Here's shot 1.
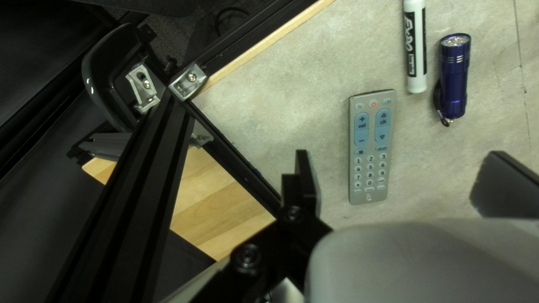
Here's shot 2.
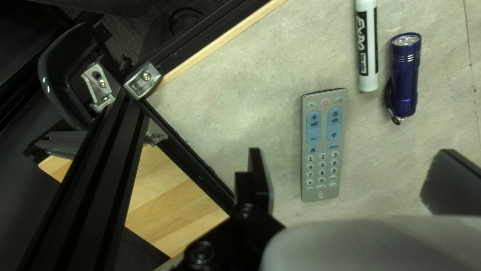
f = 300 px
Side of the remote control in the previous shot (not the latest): right.
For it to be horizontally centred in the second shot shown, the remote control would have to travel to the left.
